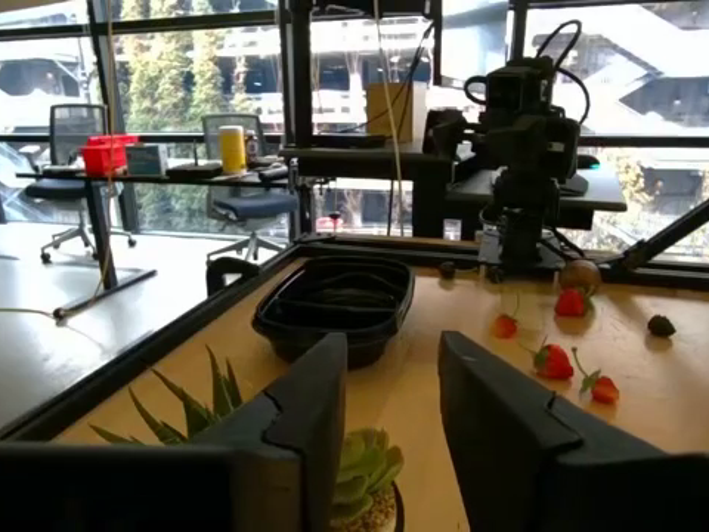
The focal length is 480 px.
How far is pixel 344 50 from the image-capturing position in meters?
2.976

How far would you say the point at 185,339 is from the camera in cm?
53.9

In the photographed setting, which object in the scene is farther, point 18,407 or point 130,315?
point 130,315

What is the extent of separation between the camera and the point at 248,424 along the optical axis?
0.205 ft

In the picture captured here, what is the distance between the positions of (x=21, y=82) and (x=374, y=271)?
4.107 meters

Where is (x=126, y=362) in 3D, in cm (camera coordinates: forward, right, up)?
(46.9, -22.6, -9.6)

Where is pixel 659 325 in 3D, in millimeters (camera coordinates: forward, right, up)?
(550, 353, -69)

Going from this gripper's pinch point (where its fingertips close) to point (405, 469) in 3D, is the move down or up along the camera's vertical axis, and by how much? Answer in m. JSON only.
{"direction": "down", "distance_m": 0.128}

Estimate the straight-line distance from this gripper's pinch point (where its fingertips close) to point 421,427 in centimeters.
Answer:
30.5

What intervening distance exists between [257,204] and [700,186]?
8.373 ft

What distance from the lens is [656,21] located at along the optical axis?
2564 mm

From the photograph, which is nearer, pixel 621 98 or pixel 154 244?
pixel 621 98

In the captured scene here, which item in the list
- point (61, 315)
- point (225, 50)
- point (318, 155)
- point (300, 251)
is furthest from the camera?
point (225, 50)

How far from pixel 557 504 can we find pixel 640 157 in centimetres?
322.1

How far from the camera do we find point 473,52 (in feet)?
9.060

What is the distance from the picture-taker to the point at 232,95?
3.209 meters

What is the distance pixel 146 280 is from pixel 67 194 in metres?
0.746

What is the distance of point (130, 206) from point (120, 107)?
2.335ft

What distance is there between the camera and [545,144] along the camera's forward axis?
53.1cm

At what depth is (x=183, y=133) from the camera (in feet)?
11.060

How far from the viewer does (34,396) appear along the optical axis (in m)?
1.772

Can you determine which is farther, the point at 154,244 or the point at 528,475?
the point at 154,244

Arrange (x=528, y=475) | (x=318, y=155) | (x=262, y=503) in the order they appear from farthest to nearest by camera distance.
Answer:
(x=318, y=155) > (x=528, y=475) > (x=262, y=503)

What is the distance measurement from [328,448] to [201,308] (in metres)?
0.547

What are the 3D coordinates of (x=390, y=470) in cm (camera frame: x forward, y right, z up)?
(32.2, 2.4, -13.9)

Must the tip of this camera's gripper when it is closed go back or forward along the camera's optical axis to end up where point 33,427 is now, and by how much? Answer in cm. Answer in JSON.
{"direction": "forward", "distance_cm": 26.4}

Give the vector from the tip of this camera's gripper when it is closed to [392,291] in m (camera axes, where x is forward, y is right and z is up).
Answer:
(0.497, 0.038, -0.013)
